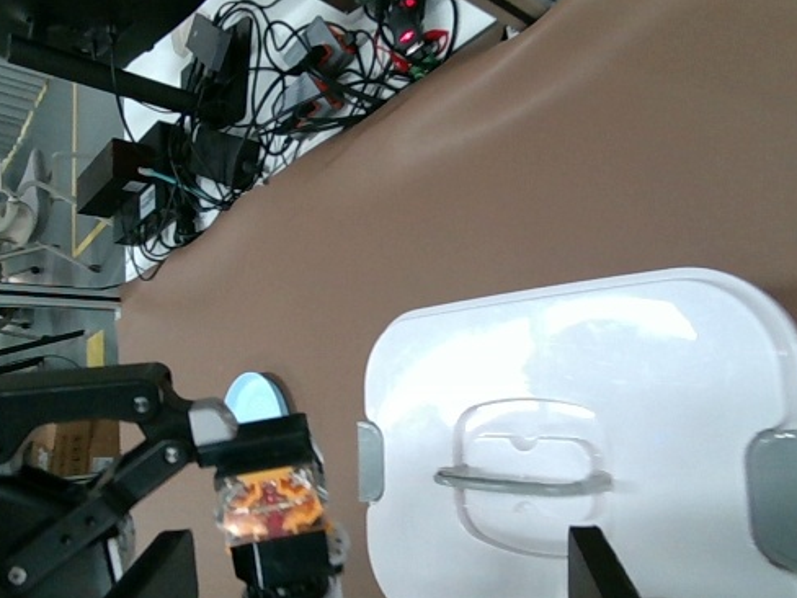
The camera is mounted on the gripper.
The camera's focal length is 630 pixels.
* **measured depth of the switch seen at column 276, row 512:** 23.5 cm
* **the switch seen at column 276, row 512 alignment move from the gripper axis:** left by 4.3 cm and down by 2.4 cm
